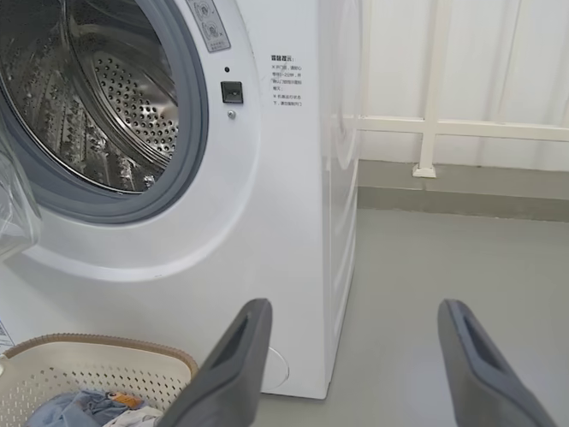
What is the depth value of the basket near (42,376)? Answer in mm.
About 614 mm
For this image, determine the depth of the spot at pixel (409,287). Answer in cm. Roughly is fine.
About 89 cm
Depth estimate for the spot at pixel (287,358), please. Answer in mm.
About 577 mm
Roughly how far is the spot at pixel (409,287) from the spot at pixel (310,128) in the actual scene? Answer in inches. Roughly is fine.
About 23 in
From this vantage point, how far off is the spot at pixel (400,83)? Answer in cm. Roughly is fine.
About 121 cm
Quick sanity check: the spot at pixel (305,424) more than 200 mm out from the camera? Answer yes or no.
Yes
